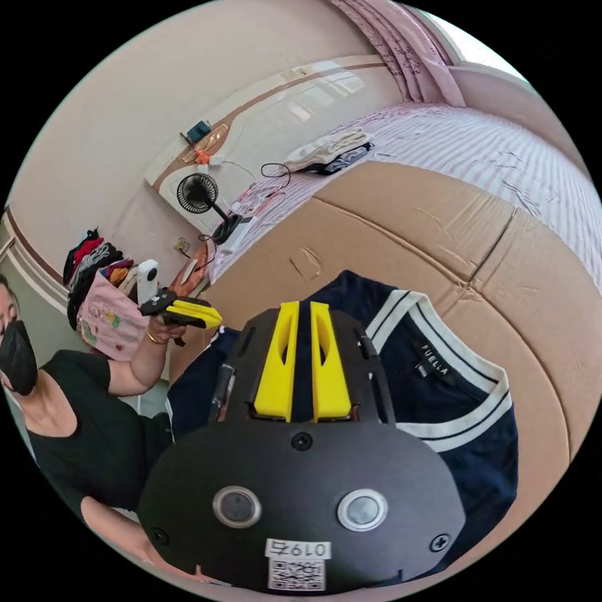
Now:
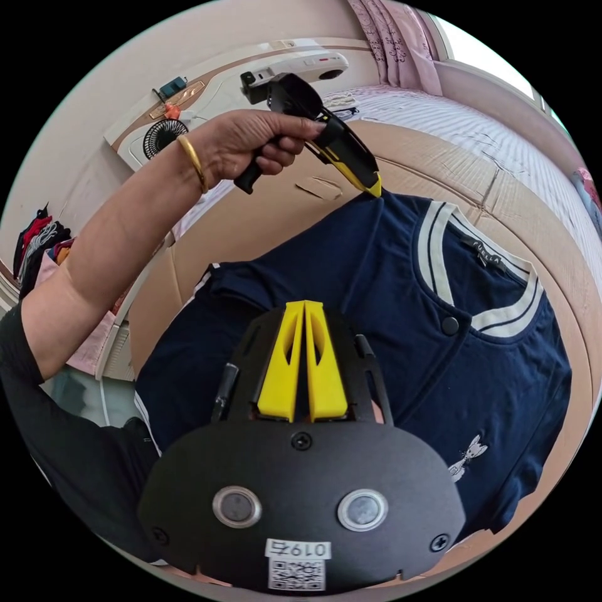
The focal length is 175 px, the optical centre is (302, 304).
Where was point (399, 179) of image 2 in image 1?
[377, 252]
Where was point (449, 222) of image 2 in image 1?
[407, 315]
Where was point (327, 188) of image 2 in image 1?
[310, 264]
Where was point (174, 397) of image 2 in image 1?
[189, 412]
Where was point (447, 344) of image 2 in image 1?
hidden
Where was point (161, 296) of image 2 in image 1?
[192, 336]
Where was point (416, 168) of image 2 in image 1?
[402, 234]
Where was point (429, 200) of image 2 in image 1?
[390, 290]
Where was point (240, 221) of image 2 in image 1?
[247, 288]
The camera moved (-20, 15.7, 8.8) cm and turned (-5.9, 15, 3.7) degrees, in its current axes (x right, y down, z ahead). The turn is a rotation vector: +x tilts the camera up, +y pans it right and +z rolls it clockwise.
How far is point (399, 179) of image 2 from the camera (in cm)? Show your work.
Same point in image 1: (377, 252)
Lens distortion: too large to triangulate
Depth by eye ≈ 38.0 cm
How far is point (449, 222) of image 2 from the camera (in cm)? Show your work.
Same point in image 1: (407, 315)
Lens distortion: too large to triangulate
Depth by eye ≈ 27.6 cm
